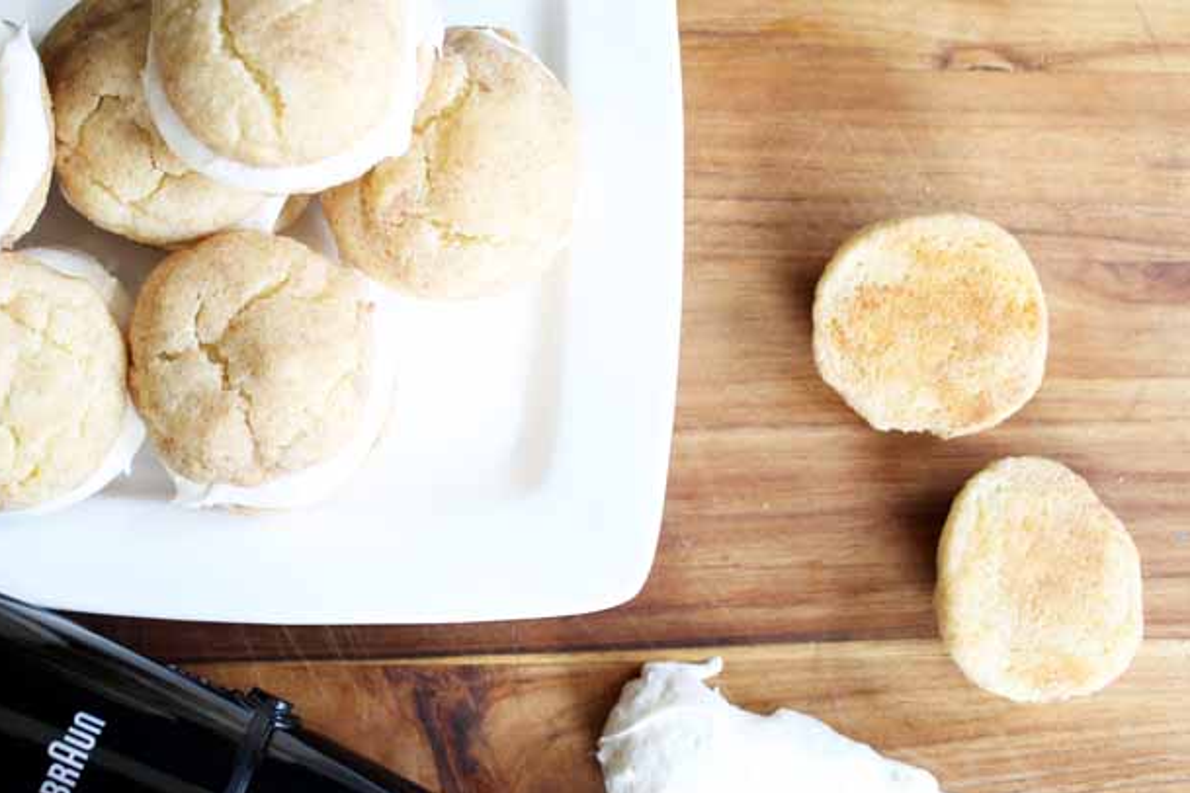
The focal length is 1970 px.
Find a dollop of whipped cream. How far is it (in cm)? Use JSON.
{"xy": [759, 788], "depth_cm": 50.8}
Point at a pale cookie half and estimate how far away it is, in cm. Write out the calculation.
Pixel: (469, 178)
Edge pixels: (395, 288), (544, 67)
Apparent size = √((544 - 395)² + (288 - 67)²) = 267 px
Real size ≈ 6.5 cm
Depth = focal length · real size / apparent size = 1970 · 6.5 / 267 = 48.0 cm
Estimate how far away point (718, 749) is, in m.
0.509
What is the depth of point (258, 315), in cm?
47.0
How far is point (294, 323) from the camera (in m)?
0.468
